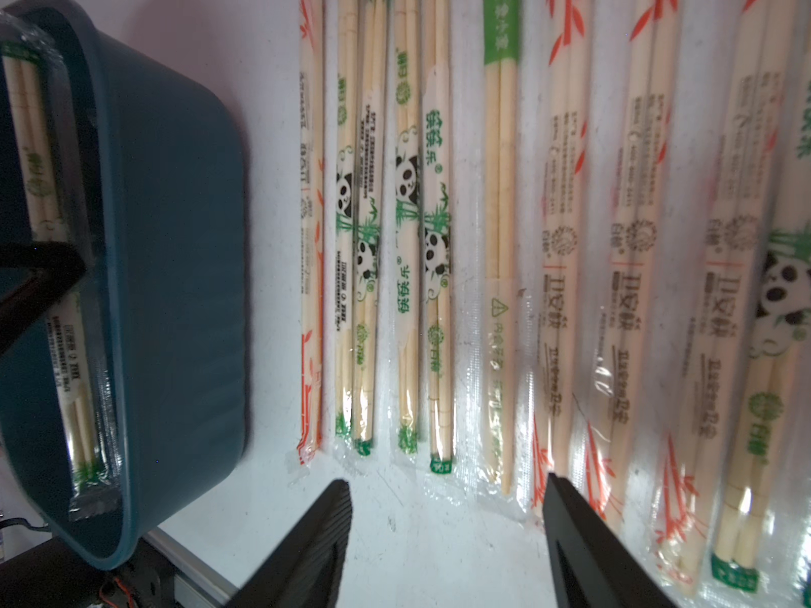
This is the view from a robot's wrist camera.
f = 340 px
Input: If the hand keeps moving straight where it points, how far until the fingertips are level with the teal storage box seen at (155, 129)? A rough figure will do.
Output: Close to 0.10m.
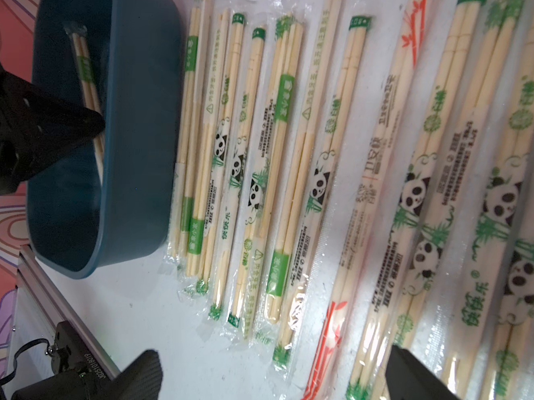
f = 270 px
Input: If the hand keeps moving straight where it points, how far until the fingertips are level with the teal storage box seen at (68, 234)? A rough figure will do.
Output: Close to 0.19m.
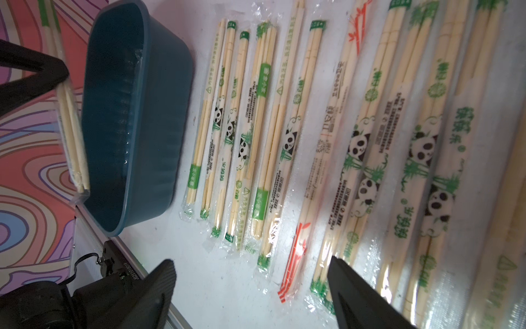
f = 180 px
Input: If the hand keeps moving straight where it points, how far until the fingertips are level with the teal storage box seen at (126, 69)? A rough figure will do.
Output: Close to 0.27m.
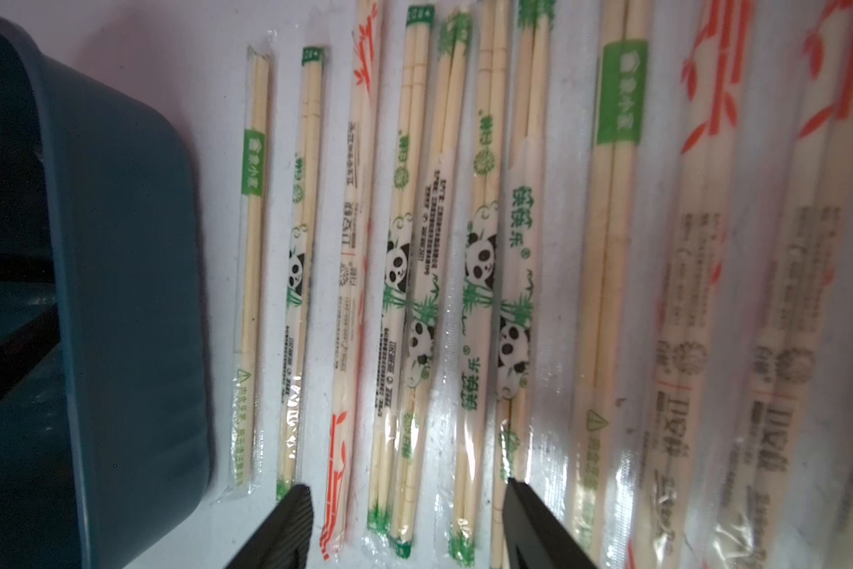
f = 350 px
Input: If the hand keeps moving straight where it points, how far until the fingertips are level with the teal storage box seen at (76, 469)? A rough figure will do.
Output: Close to 0.03m.
